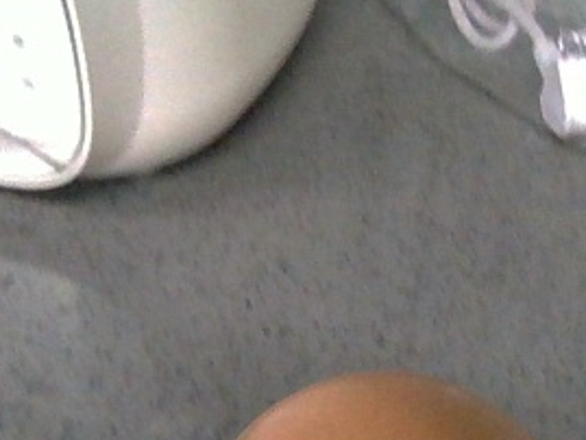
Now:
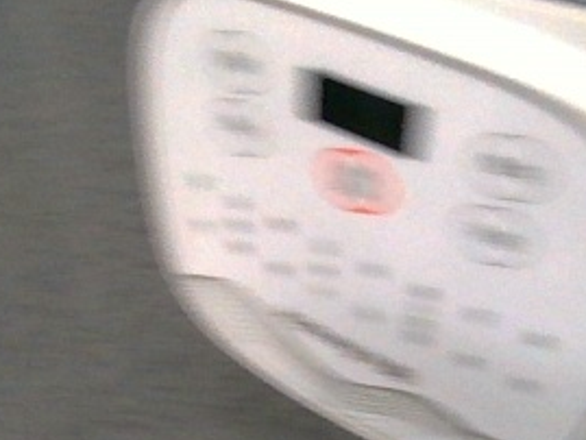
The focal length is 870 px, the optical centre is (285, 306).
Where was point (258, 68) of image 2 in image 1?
out of view
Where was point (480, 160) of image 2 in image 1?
out of view
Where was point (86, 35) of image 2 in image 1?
out of view
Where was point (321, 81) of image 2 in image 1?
out of view
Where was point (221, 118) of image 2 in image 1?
out of view
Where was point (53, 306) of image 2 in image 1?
out of view
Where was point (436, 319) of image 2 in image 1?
out of view
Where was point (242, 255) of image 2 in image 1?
out of view
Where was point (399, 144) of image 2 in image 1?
out of view
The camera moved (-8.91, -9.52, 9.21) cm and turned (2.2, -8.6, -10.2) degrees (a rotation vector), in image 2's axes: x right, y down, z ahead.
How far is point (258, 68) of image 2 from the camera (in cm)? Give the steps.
Match in image 1: out of view, so can't triangulate
Estimated depth ≈ 20.7 cm
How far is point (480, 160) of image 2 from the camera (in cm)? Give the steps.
Match in image 1: out of view, so can't triangulate
Estimated depth ≈ 18.5 cm
